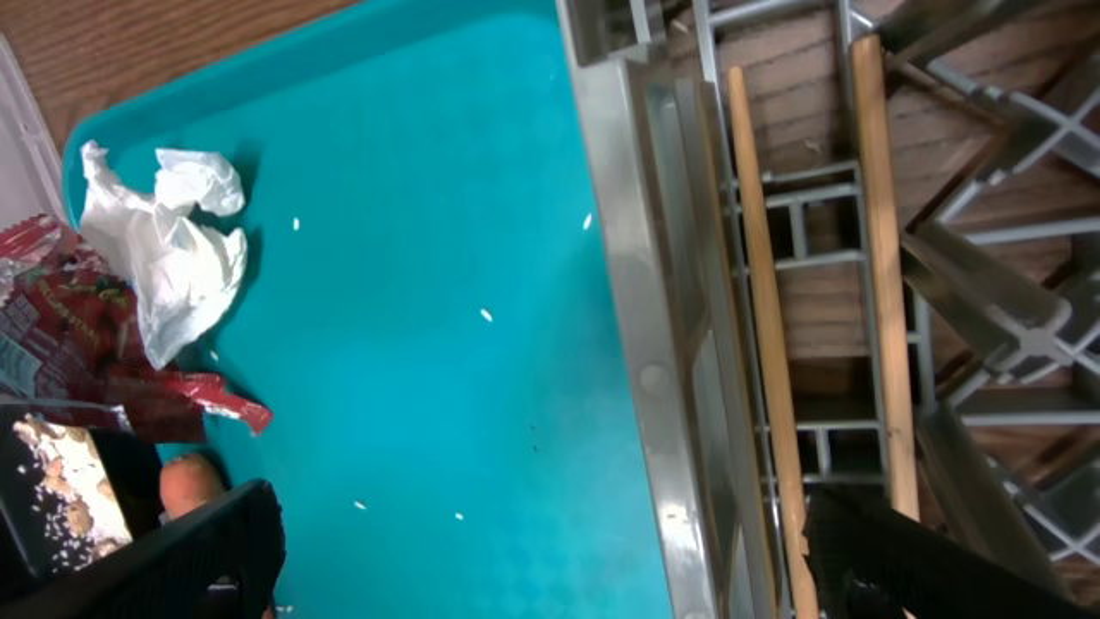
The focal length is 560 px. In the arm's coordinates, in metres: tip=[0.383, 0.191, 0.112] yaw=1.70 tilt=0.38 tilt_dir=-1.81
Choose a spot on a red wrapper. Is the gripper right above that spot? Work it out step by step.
Red wrapper: at (71, 337)
Where the gripper would land: (660, 317)
Gap right in the picture ≈ -0.242 m
Gap up in the picture ≈ -0.020 m
Picture right, in the arm's axes = (cos(yaw), sin(yaw)) = (cos(1.70), sin(1.70)) = (-0.129, 0.992)
Picture up, in the arm's axes = (-sin(yaw), cos(yaw)) = (-0.992, -0.129)
Move = gap right × picture right + gap up × picture up = -0.242 × (-0.129, 0.992) + (-0.020) × (-0.992, -0.129) = (0.051, -0.237) m
Goal = tip + move = (0.383, 0.191) + (0.051, -0.237) = (0.434, -0.046) m
Distance to move = √(0.051² + (-0.237)²) = 0.242 m
Lined up (within 0.02 m)? 0.242 ≥ 0.02, so no
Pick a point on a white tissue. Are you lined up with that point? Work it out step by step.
White tissue: at (174, 257)
Where the gripper would land: (660, 317)
Gap right in the picture ≈ -0.208 m
Gap up in the picture ≈ 0.012 m
Picture right, in the arm's axes = (cos(yaw), sin(yaw)) = (cos(1.70), sin(1.70)) = (-0.129, 0.992)
Picture up, in the arm's axes = (-sin(yaw), cos(yaw)) = (-0.992, -0.129)
Move = gap right × picture right + gap up × picture up = -0.208 × (-0.129, 0.992) + 0.012 × (-0.992, -0.129) = (0.015, -0.208) m
Goal = tip + move = (0.383, 0.191) + (0.015, -0.208) = (0.398, -0.017) m
Distance to move = √(0.015² + (-0.208)²) = 0.209 m
Lined up (within 0.02 m)? 0.209 ≥ 0.02, so no
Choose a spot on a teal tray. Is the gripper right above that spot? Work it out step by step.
Teal tray: at (391, 126)
Where the gripper would land: (660, 317)
Gap right in the picture ≈ -0.108 m
Gap up in the picture ≈ 0.066 m
Picture right, in the arm's axes = (cos(yaw), sin(yaw)) = (cos(1.70), sin(1.70)) = (-0.129, 0.992)
Picture up, in the arm's axes = (-sin(yaw), cos(yaw)) = (-0.992, -0.129)
Move = gap right × picture right + gap up × picture up = -0.108 × (-0.129, 0.992) + 0.066 × (-0.992, -0.129) = (-0.052, -0.116) m
Goal = tip + move = (0.383, 0.191) + (-0.052, -0.116) = (0.331, 0.075) m
Distance to move = √((-0.052)² + (-0.116)²) = 0.127 m
Lined up (within 0.02 m)? 0.127 ≥ 0.02, so no
